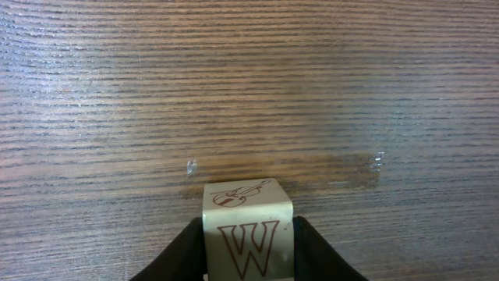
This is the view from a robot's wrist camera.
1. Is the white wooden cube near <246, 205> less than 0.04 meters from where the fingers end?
Yes.
